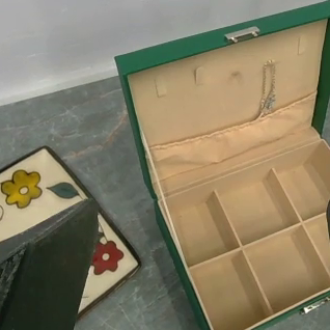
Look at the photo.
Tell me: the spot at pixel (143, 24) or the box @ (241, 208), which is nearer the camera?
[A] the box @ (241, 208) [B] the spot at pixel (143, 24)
A
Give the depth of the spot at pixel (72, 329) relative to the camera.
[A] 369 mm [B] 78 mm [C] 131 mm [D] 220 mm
C
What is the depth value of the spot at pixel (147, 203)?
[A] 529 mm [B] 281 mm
A
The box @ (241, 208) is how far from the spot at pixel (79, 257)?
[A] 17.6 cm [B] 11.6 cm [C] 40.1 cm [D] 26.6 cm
C
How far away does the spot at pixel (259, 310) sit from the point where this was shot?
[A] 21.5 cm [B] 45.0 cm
B
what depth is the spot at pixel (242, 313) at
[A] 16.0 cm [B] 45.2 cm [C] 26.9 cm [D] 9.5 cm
B
